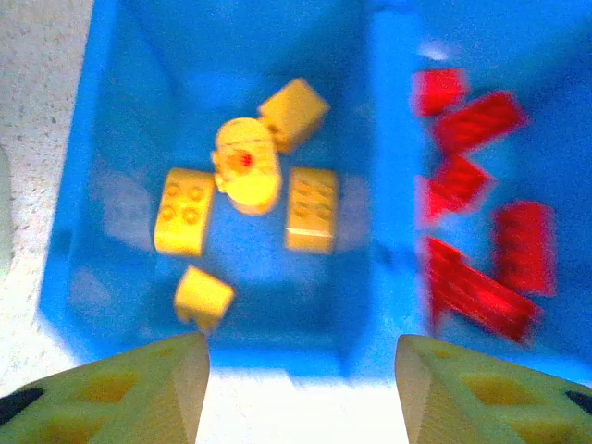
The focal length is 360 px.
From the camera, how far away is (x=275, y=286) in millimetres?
262

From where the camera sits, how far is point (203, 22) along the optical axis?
9.04 inches

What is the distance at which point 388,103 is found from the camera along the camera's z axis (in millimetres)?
177

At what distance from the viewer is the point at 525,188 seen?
0.282m

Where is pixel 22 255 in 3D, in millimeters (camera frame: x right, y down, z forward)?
(-196, 25, 255)

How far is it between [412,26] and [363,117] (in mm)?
52

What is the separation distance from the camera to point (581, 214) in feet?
0.753

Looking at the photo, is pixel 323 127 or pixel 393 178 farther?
pixel 323 127

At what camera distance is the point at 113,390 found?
0.236ft

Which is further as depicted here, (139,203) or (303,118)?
(303,118)

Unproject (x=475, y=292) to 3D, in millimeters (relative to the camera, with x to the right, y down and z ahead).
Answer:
(126, 50, 251)

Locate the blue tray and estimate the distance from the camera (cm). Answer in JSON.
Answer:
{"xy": [388, 213], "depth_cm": 16.5}

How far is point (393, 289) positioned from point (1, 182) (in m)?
0.280

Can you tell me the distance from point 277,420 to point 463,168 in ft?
0.737

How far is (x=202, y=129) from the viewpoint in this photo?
0.281 meters

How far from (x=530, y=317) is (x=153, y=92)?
299mm

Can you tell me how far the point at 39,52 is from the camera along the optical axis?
0.941 feet

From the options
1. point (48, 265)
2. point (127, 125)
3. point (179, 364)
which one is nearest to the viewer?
point (179, 364)
